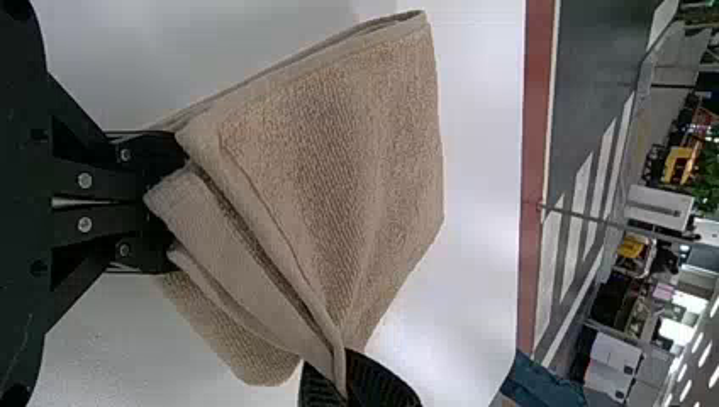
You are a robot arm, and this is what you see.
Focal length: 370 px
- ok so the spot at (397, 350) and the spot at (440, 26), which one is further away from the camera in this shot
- the spot at (397, 350)
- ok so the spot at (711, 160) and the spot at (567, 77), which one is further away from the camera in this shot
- the spot at (711, 160)
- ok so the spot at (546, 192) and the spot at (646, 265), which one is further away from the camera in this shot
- the spot at (646, 265)
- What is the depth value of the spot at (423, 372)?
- about 0.47 m
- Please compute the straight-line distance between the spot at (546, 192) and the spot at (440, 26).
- about 3.63 m
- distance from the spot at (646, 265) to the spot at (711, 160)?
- about 2.99 m
